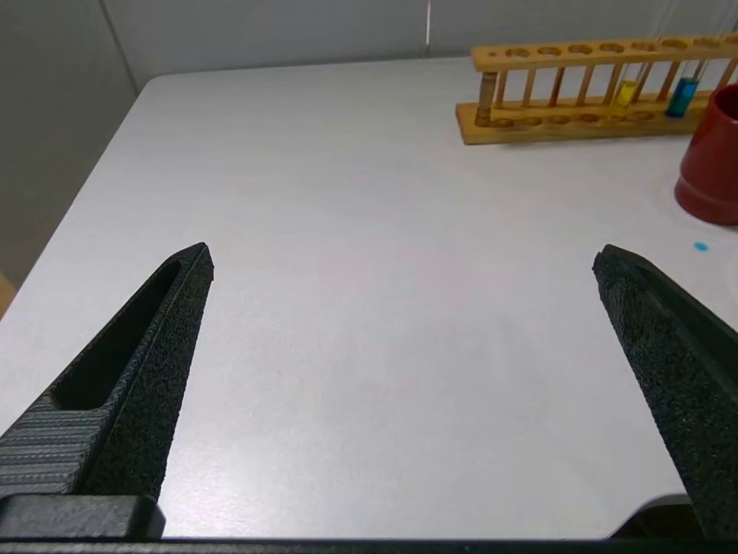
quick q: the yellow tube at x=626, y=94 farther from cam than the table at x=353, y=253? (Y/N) Y
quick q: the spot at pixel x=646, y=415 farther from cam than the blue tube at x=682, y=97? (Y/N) N
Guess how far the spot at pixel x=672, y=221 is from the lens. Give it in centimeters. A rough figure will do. about 42 cm
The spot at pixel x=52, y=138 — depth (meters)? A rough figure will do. about 0.74 m
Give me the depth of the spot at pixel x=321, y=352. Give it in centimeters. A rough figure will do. about 34 cm
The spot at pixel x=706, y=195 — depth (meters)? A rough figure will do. about 0.41 m
